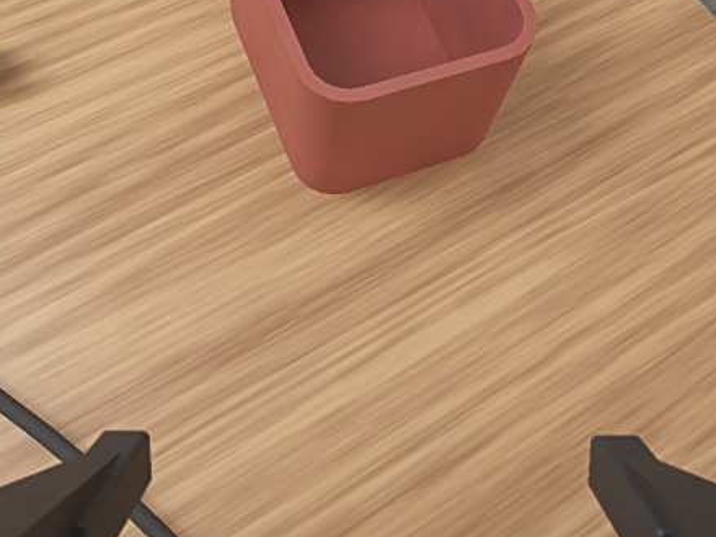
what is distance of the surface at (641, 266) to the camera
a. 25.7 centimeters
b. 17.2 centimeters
a. 25.7 centimeters
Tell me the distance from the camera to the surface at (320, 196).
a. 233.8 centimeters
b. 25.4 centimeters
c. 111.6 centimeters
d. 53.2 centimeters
b. 25.4 centimeters
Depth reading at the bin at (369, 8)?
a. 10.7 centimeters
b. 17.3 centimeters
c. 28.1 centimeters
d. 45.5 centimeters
c. 28.1 centimeters
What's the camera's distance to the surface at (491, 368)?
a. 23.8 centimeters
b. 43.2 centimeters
a. 23.8 centimeters
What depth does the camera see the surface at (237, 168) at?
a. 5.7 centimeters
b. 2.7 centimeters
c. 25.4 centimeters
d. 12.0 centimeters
c. 25.4 centimeters
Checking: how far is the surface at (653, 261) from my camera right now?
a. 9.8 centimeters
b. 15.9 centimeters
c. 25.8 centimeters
c. 25.8 centimeters
